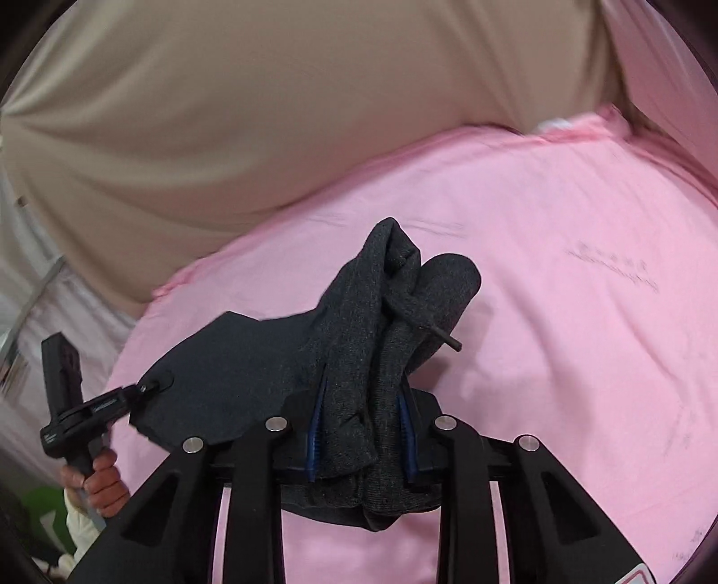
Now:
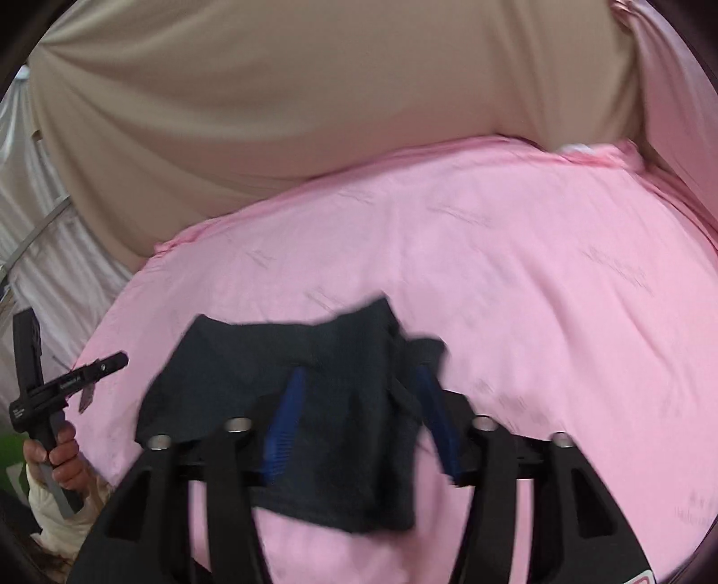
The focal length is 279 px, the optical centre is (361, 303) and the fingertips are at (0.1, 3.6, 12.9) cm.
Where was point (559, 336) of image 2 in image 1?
[542, 368]
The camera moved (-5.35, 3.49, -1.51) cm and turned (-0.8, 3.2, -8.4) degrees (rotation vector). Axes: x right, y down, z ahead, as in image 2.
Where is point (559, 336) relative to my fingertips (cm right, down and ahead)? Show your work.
Match in image 1: (542, 368)
Lens distortion: too large to triangulate
Estimated depth ≈ 19.2 cm
Right of the camera ≈ 16.8 cm
Down from the camera ≈ 2.8 cm
Offset = (right, down, depth) − fingertips = (16.8, 2.8, 19.2) − (0.1, 3.6, 12.9) = (16.7, -0.8, 6.3) cm
Between the fingers? no
